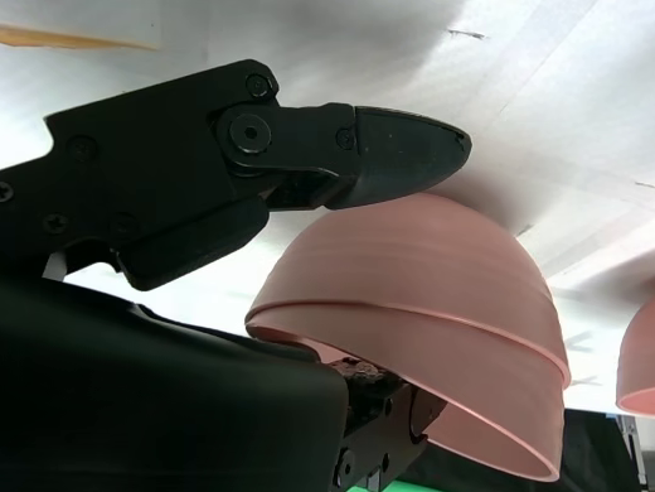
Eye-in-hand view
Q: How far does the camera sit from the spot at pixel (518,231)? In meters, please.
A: about 0.209 m
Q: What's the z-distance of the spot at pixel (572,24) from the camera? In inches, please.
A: about 4.5 in
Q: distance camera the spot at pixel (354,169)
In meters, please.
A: about 0.095 m
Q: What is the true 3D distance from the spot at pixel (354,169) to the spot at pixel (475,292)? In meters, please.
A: about 0.060 m
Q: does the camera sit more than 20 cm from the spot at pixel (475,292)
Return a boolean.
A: false
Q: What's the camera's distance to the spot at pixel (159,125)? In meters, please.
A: about 0.080 m
